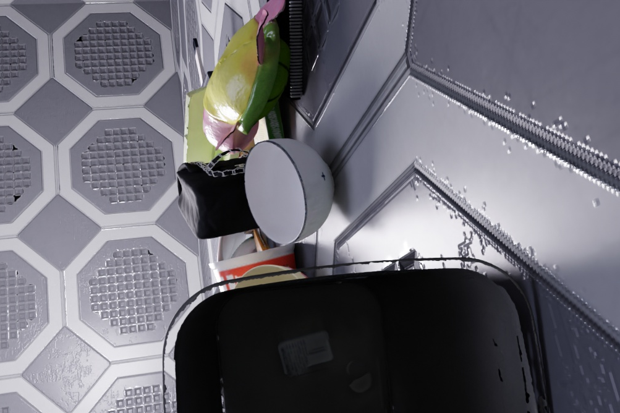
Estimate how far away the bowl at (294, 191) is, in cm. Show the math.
Endpoints: (287, 138), (287, 244)
Actual size ≈ 11.5 cm
Apparent size = 244 - 138 = 106 px
Focal length ≈ 570 px
Distance from the camera = focal length * actual size / apparent size = 570 * 11.5 / 106 = 61.8 cm
